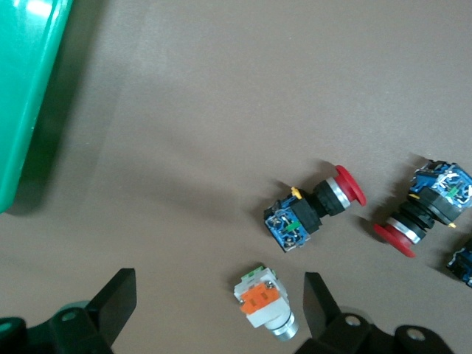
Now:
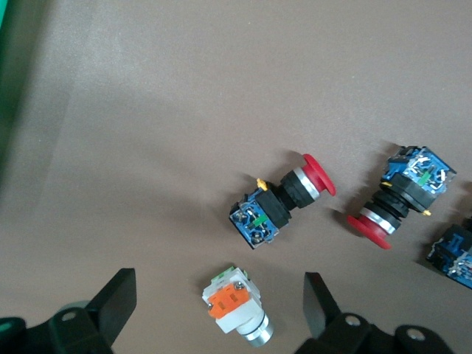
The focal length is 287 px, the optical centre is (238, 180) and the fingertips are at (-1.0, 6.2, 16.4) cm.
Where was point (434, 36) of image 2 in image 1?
[471, 55]
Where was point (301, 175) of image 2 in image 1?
[334, 186]
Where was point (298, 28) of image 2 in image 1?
[336, 43]
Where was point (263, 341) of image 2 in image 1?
[289, 336]
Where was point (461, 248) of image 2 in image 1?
out of view
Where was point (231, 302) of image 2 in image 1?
[262, 299]
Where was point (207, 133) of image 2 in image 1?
[244, 142]
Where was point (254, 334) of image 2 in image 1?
[281, 330]
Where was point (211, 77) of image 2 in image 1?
[250, 89]
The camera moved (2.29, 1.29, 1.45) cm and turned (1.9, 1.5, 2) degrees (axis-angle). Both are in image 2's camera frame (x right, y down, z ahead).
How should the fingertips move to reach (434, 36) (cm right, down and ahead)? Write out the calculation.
In image 1: (471, 55)
Lens distortion: small
Without the rotation = (471, 55) rotated by (-1.9, -1.5, -2) degrees = (452, 61)
Shift in y = 61 - 36 = 25 px
Pixels from centre = 61 - 180 = -119 px
Depth = (focal length × move down - pixels from centre × move ahead) / shift = (287 × 1.29 - (-119) × 1.45) / 25 = (370.23 - (-172.55)) / 25 = 542.78 / 25 = 21.7 cm
Right of the camera ≈ 15.0 cm
Down from the camera ≈ -11.0 cm
From the fingertips = (right, down, depth) - fingertips = (15.0, -11.0, 21.7) - (-1.0, 6.2, 16.4) = (16.0, -17.2, 5.3) cm
Would the fingertips close on that exact spot? no
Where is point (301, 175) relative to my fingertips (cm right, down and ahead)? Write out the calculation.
In image 1: (334, 186)
Lens distortion: small
Without the rotation = (334, 186) rotated by (-1.9, -1.5, -2) degrees = (326, 192)
Shift in x = 326 - 301 = 25 px
Pixels from centre = 326 - 238 = 88 px
Depth = (focal length × move right - pixels from centre × move ahead) / shift = (287 × 2.29 - 88 × 1.45) / 25 = (657.23 - 127.6) / 25 = 529.63 / 25 = 21.2 cm
Right of the camera = (x - centre x) × depth / focal length = (301 - 238) × 21.2 / 287 = 4.7 cm
Down from the camera = (y - centre y) × depth / focal length = (175 - 180) × 21.2 / 287 = -0.4 cm
From the fingertips = (right, down, depth) - fingertips = (4.7, -0.4, 21.2) - (-1.0, 6.2, 16.4) = (5.7, -6.6, 4.8) cm
Would the fingertips close on that exact spot? no
